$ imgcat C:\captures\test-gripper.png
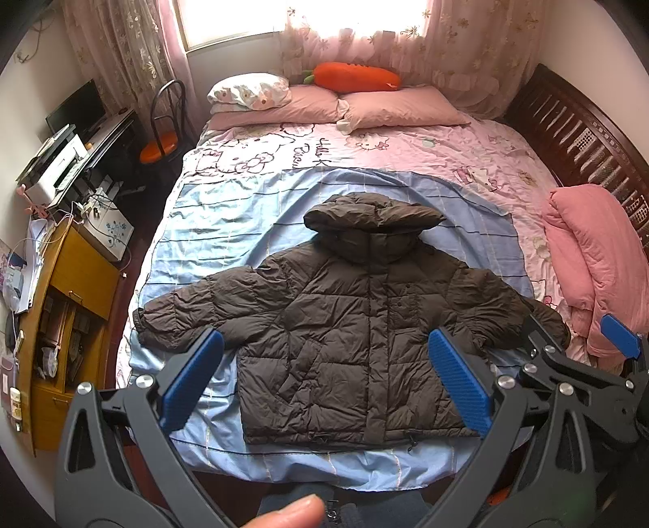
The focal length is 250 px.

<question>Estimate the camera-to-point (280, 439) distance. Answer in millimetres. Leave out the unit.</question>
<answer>401</answer>
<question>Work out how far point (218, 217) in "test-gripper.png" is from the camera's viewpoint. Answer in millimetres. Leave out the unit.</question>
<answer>827</answer>
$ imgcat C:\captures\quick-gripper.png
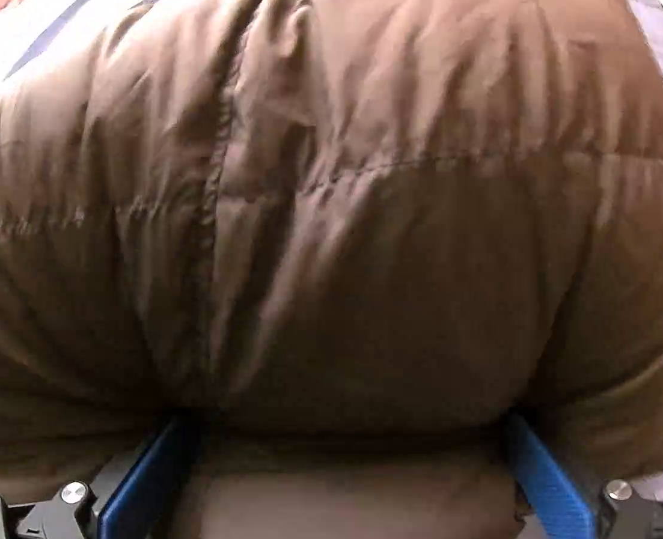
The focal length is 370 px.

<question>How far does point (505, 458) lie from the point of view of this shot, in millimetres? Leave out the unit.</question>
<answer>98</answer>
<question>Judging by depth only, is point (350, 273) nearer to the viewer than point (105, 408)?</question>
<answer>yes</answer>
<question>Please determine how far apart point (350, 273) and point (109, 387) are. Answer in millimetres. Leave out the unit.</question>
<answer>79</answer>
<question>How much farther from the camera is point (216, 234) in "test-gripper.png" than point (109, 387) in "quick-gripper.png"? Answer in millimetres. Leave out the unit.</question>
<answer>698</answer>
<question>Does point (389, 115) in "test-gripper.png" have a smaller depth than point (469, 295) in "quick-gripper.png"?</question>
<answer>no</answer>
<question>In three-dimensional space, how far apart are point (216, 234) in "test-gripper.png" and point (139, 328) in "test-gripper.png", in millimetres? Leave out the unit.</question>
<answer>406</answer>
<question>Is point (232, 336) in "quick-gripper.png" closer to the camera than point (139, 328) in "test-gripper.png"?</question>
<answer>yes</answer>
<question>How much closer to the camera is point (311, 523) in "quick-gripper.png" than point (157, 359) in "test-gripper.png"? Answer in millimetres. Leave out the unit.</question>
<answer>455</answer>
